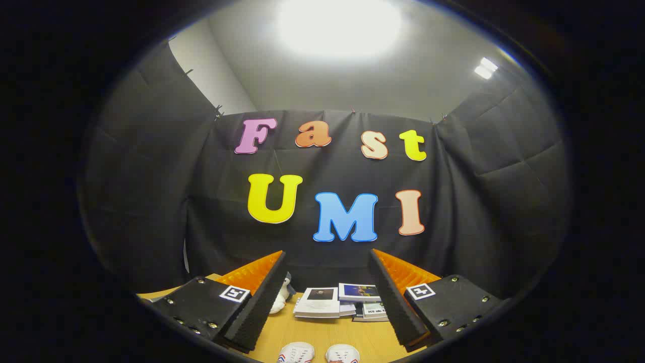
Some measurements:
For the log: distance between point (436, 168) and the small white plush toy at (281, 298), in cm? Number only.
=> 127
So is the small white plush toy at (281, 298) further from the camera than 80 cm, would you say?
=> No.
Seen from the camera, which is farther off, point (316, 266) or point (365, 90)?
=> point (365, 90)
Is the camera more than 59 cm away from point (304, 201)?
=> Yes.
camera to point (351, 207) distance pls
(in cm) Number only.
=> 93
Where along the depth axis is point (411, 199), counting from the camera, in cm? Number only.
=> 93
